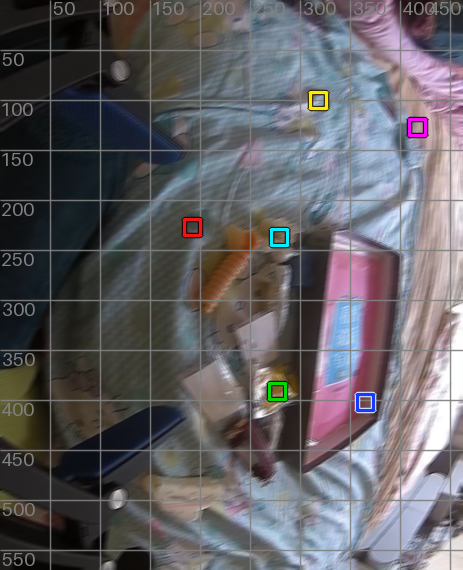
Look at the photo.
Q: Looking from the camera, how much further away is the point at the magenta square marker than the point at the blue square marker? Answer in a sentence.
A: It's 0.124 metres farther away.
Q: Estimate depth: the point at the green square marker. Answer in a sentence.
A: The depth is 0.275 metres.
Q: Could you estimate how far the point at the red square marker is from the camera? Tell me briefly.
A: 0.243 metres from the camera.
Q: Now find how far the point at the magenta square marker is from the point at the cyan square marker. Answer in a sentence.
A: I'd say 0.666 metres.
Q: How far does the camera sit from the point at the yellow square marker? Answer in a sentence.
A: It's about 0.315 metres away.
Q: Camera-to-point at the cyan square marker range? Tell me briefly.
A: Close to 0.273 metres.
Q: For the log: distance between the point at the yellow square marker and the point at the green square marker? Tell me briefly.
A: Best guess: 0.349 metres.
